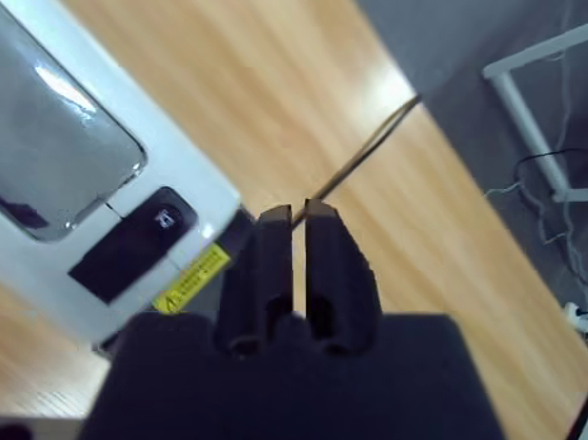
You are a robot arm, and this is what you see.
Q: what is distance of the surface at x=506, y=9 to the camera
I need it in cm. Format: JSON
A: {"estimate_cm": 172.7}
Q: Is the surface at x=62, y=36 farther from the camera than the surface at x=233, y=53? Format: JSON
A: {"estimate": false}
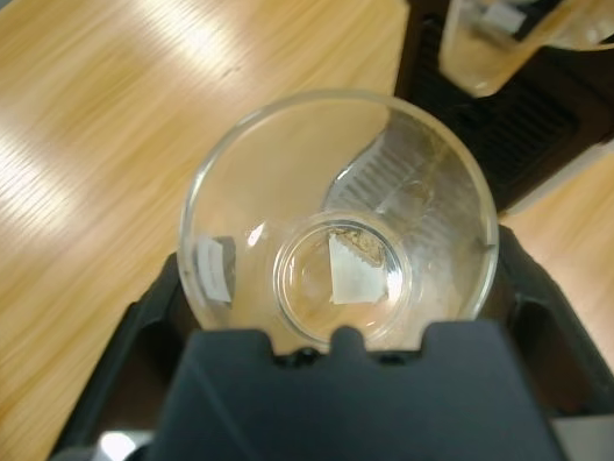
Q: what is distance of the surface at x=129, y=26 to the camera
I need it in cm. Format: JSON
A: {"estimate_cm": 28.9}
Q: Is the surface at x=568, y=61 farther from the camera than the surface at x=66, y=404? Format: JSON
A: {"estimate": false}
